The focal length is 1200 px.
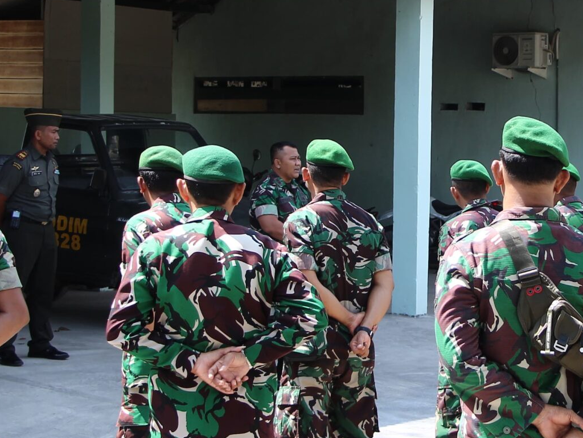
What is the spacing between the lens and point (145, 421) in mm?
4874

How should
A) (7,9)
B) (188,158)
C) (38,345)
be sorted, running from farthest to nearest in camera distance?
1. (7,9)
2. (38,345)
3. (188,158)

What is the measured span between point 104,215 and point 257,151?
25.9 ft

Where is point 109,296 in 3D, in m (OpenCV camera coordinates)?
(-1.95, 0.84, 13.48)

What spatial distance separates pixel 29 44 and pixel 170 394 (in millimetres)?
15431

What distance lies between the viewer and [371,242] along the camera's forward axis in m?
5.61

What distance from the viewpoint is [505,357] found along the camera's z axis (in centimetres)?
351

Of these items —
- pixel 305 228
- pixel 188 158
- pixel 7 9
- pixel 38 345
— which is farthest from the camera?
pixel 7 9

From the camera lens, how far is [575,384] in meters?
3.57

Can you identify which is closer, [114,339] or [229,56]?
[114,339]

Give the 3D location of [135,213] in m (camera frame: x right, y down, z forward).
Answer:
(-1.41, -0.05, 11.28)

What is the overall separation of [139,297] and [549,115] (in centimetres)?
1328

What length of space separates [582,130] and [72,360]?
8.99 m

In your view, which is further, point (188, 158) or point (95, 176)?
point (95, 176)

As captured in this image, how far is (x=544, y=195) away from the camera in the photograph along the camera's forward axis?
11.9ft

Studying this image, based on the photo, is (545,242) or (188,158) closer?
(545,242)

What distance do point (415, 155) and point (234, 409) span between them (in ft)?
26.9

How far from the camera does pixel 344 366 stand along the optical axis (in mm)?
5497

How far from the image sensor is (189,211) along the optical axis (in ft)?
18.2

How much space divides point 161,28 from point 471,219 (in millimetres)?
13633

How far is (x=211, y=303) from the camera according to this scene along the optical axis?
396 centimetres

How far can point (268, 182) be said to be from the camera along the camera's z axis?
335 inches

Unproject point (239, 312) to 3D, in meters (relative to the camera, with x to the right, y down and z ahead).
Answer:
(-0.17, 0.30, 3.98)
